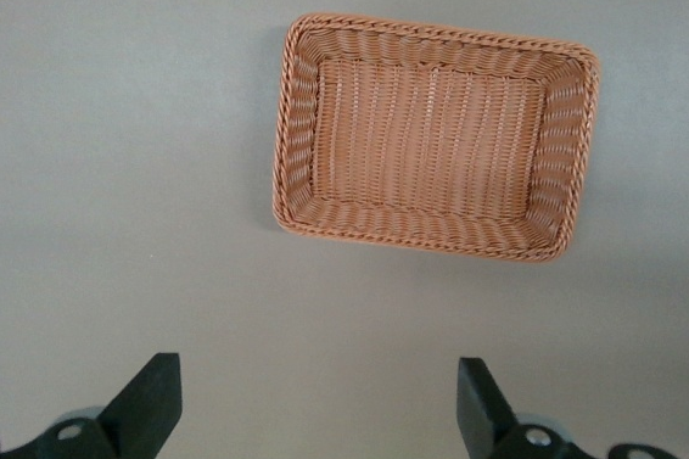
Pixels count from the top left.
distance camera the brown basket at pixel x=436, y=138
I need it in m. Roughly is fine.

I'd estimate 0.58 meters.

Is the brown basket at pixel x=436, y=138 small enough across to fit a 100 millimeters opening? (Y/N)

N

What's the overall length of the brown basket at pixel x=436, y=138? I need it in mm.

My estimate is 343 millimeters.

